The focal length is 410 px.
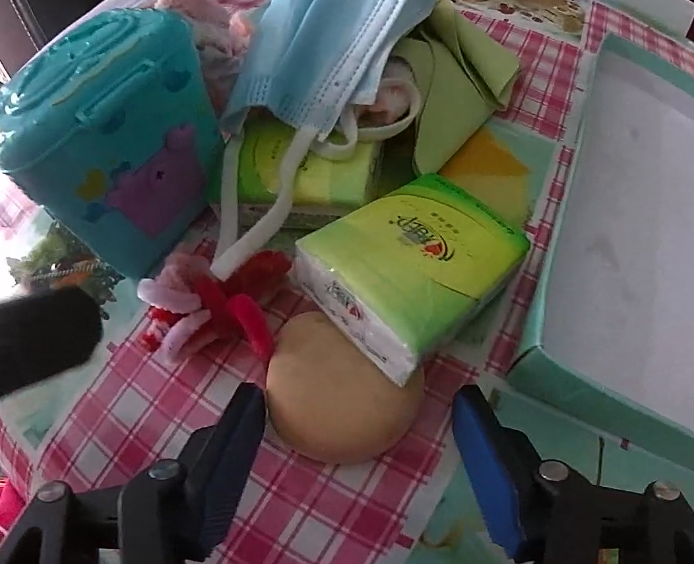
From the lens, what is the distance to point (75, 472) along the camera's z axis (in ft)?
0.36

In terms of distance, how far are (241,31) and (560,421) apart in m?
0.23

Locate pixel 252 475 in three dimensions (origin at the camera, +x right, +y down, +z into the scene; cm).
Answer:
(-3.0, 6.0, 11.4)

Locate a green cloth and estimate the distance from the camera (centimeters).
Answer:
(460, 82), 16.5 centimeters

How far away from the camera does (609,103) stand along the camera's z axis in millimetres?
182

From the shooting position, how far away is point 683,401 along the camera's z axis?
108mm

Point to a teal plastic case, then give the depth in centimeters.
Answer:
(104, 148), 10.2 centimeters

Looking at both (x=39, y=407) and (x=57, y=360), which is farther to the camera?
(x=39, y=407)

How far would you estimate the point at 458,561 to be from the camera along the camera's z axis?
9.7 centimetres

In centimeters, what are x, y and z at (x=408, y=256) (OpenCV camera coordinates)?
(1.7, -0.7, 11.0)

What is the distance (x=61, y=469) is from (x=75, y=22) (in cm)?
45.7

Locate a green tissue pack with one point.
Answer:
(413, 268)

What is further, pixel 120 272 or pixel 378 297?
pixel 120 272

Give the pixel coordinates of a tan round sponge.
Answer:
(340,406)

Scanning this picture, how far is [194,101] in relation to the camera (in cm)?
12.4

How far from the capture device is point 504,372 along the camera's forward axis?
4.95 inches

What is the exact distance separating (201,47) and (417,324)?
0.435 feet

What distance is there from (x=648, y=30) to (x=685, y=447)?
365mm

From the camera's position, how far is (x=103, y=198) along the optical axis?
0.374 feet

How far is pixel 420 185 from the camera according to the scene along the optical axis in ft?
0.44

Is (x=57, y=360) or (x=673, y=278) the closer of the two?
(x=57, y=360)
